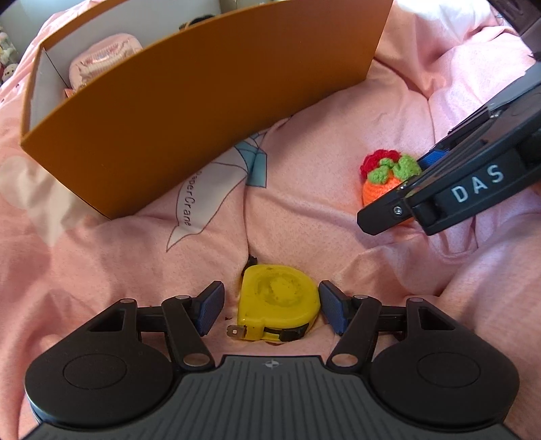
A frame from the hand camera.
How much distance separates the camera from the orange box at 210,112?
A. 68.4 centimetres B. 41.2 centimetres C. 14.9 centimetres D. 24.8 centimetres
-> C. 14.9 centimetres
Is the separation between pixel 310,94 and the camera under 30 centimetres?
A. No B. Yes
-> B. Yes
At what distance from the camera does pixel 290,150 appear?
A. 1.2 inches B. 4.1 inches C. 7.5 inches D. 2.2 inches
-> C. 7.5 inches
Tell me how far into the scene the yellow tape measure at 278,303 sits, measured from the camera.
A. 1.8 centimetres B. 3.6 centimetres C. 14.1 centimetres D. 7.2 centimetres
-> C. 14.1 centimetres
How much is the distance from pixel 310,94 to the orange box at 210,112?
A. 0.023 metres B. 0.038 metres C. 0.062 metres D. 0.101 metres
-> D. 0.101 metres
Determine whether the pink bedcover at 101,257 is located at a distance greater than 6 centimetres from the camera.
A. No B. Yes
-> B. Yes
